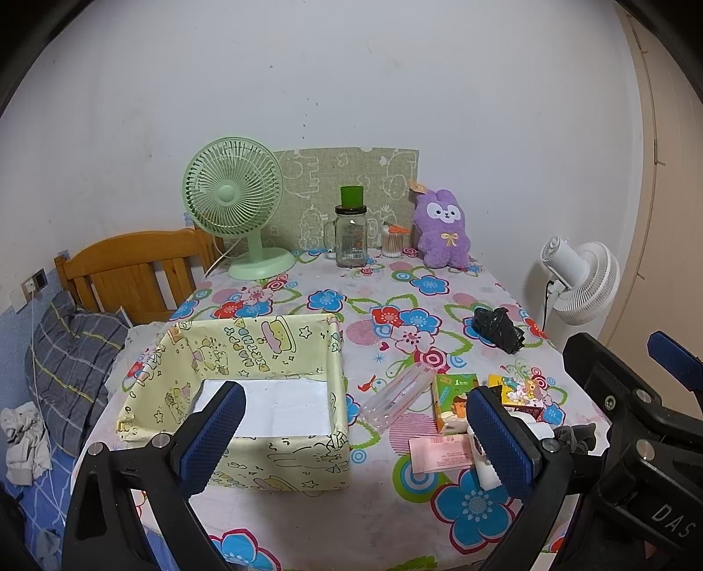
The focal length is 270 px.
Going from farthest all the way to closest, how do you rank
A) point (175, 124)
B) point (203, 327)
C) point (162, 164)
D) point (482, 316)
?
point (162, 164)
point (175, 124)
point (482, 316)
point (203, 327)

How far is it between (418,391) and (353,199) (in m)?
0.441

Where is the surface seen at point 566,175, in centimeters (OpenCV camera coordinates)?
(72.2, -45.0, 62.7)

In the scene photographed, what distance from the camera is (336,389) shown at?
0.654ft

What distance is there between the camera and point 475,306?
482 millimetres

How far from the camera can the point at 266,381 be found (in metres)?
0.314

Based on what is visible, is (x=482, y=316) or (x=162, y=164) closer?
(x=482, y=316)

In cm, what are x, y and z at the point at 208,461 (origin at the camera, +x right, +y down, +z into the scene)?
(-4.9, 5.2, 7.1)

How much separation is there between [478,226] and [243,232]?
65.1 cm

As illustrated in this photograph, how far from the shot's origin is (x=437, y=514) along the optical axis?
18.2 cm

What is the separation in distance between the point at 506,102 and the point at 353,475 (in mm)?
932

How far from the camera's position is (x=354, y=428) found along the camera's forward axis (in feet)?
0.899

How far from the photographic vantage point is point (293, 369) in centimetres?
31.1

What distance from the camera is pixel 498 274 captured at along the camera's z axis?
0.817m

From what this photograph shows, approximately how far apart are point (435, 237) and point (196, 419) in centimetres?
62.9

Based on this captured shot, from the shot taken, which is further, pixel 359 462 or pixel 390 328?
pixel 390 328

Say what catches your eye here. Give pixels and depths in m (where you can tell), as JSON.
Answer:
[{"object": "wooden headboard", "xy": [132, 268], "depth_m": 0.704}, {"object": "yellow patterned fabric box", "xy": [246, 352], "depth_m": 0.293}, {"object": "crumpled black bag", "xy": [499, 323], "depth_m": 0.377}, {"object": "purple plush bunny", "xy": [442, 231], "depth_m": 0.613}, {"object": "grey drawstring pouch", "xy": [576, 437]}, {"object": "green desk fan", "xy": [235, 198], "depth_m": 0.455}]

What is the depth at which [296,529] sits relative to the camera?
0.172 m
